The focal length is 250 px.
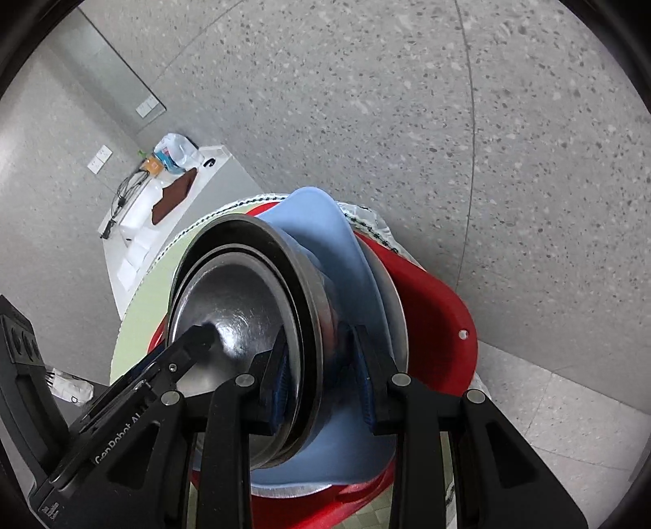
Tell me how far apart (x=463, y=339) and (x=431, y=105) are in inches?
10.90

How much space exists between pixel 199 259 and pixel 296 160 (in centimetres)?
44.9

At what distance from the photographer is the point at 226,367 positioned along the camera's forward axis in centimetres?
13.3

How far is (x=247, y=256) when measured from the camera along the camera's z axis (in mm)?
131

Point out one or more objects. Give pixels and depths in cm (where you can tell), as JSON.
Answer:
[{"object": "white side table", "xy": [211, 191], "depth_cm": 65.8}, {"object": "blue square plate", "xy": [346, 261], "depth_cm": 13.3}, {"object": "steel plate", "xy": [393, 293]}, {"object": "round green table", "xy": [143, 309], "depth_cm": 37.0}, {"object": "red square dish", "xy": [440, 309], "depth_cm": 11.6}]

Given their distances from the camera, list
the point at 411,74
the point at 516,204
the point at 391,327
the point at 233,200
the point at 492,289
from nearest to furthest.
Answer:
the point at 391,327 → the point at 411,74 → the point at 516,204 → the point at 492,289 → the point at 233,200

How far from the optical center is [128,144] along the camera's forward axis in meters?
1.06

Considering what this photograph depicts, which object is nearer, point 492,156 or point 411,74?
point 411,74

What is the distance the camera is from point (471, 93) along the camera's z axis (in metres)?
0.19

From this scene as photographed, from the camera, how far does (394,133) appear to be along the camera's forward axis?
31.5 centimetres

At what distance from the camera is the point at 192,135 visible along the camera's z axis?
0.66m

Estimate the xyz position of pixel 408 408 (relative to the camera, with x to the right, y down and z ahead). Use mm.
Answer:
(27, 42, 63)

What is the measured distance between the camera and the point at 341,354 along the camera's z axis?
106 mm

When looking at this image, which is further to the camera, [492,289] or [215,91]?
[492,289]

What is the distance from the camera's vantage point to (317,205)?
153 millimetres

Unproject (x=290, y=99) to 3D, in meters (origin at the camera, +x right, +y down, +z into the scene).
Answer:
(-0.050, -0.287, 0.352)

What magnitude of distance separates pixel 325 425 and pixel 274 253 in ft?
0.28

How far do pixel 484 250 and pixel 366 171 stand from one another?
281mm
